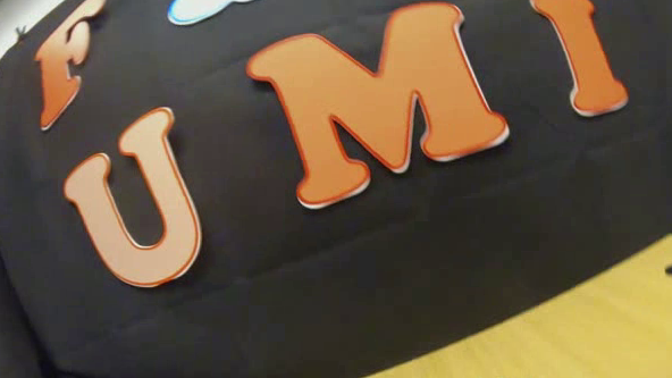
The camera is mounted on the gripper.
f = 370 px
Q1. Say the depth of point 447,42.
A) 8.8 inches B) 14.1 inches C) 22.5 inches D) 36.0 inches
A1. C)

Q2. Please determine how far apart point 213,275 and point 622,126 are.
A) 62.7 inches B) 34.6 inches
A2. B)

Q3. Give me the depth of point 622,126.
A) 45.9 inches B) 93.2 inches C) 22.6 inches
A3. C)

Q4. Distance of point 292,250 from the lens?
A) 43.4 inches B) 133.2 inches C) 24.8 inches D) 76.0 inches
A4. C)

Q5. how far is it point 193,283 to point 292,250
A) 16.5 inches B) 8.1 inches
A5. B)

